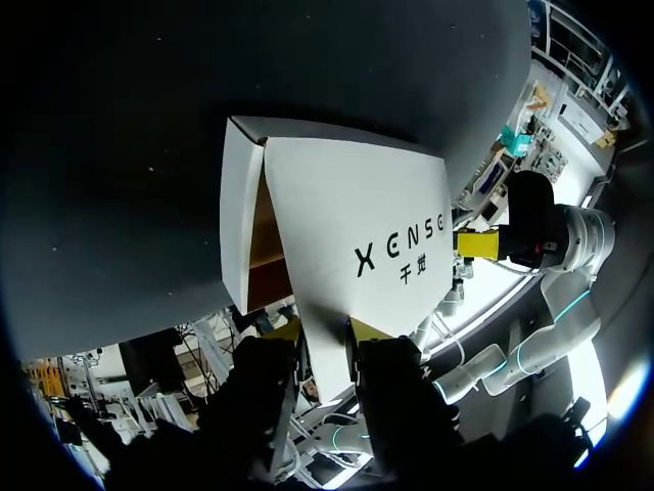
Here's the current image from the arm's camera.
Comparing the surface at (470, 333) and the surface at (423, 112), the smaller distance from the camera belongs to the surface at (423, 112).
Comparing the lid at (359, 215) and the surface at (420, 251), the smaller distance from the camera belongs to the lid at (359, 215).
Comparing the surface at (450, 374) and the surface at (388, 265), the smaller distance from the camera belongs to the surface at (388, 265).
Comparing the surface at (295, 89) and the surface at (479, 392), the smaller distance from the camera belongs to the surface at (295, 89).
